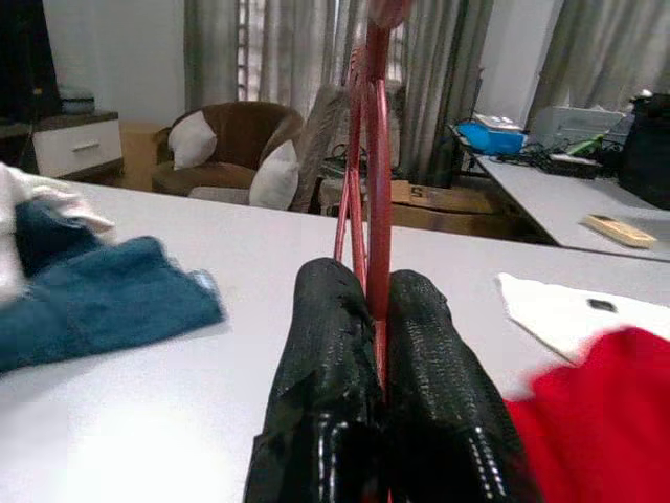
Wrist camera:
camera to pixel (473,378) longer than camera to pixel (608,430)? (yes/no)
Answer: no
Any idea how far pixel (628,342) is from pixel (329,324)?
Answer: 25.3 cm
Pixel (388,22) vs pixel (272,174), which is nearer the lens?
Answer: pixel (388,22)
